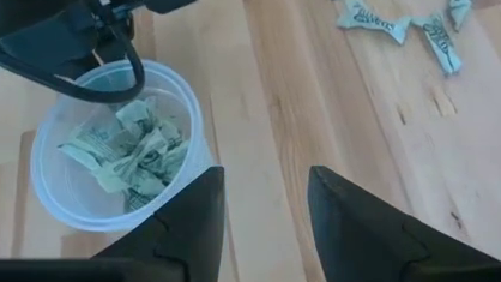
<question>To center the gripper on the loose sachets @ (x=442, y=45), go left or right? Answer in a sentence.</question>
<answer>With the gripper as reference, the loose sachets @ (x=442, y=45) sits to the right.</answer>
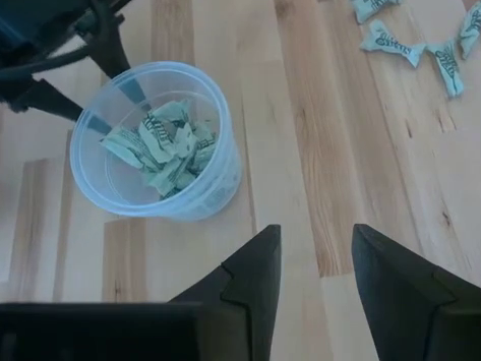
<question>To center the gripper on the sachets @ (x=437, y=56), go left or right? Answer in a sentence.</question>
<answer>With the gripper as reference, the sachets @ (x=437, y=56) sits to the right.</answer>
